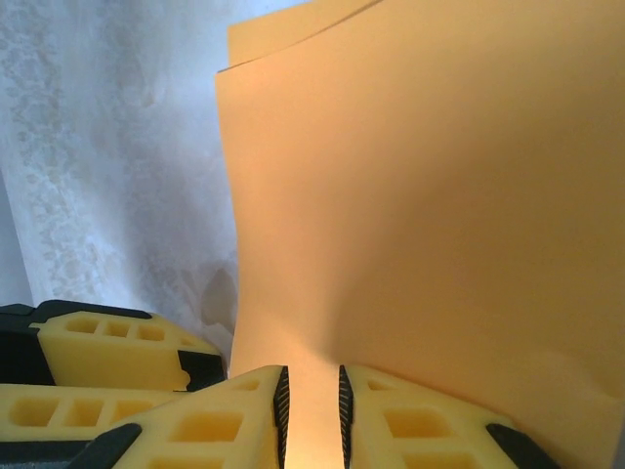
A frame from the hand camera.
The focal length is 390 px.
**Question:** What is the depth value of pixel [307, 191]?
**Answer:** About 9.3 centimeters from the camera.

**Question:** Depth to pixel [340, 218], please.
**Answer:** Maybe 8.7 centimeters.

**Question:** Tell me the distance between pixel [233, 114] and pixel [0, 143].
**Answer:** About 48.7 centimeters, straight-line.

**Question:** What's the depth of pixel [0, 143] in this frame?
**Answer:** That's 44.5 centimeters.

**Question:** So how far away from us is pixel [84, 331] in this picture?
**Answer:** I'd say 14.2 centimeters.

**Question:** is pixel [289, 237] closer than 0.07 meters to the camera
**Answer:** no

